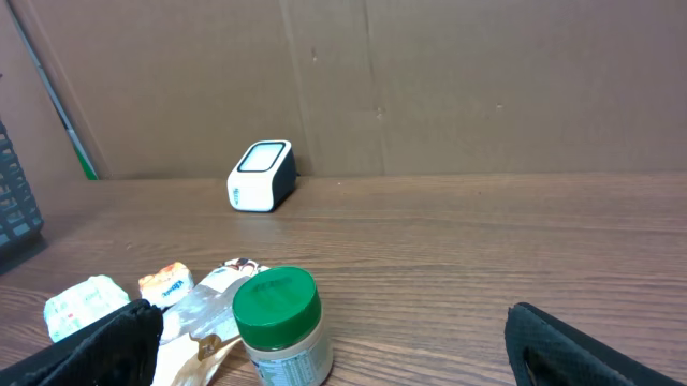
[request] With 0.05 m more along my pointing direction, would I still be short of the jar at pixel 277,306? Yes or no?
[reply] Yes.
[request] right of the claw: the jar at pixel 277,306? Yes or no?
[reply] No.
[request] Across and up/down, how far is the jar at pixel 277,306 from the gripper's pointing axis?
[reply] Left: 0.047 m; down: 0.111 m.
